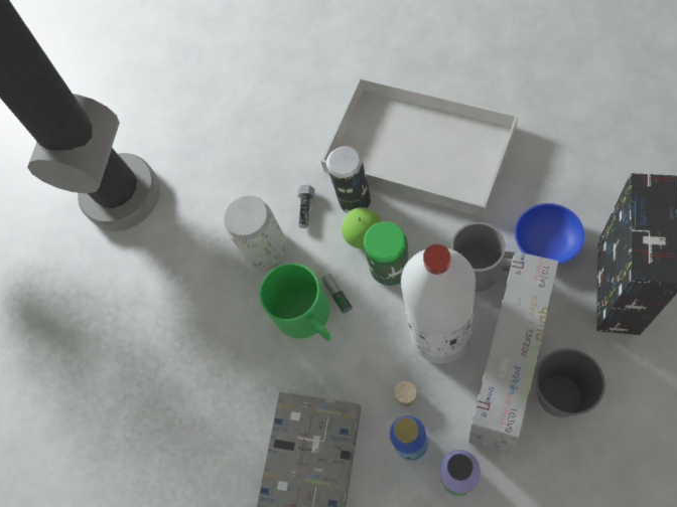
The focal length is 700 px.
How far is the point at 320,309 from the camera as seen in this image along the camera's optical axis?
1038 millimetres

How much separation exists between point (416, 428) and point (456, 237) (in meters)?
0.292

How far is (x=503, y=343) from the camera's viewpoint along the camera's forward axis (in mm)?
871

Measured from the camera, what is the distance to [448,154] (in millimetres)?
1166

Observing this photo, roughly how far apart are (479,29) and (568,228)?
41.4 centimetres

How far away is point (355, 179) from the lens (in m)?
1.047

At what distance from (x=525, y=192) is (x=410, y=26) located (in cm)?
39.0

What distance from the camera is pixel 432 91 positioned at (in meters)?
1.222

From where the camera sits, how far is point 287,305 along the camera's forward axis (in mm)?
1105

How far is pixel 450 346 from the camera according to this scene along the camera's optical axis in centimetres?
95.7

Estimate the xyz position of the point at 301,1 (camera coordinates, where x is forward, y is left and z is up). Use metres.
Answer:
(1.342, 0.070, 0.481)

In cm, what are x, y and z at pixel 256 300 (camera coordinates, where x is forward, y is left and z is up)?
(112.1, 13.1, -7.5)

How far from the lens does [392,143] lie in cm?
119.0

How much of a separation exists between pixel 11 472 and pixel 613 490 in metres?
0.875

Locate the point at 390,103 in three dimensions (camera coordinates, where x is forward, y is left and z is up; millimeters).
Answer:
(1221, -90, 261)

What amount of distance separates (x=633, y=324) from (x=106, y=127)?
81.4 centimetres

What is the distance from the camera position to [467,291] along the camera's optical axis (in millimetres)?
822
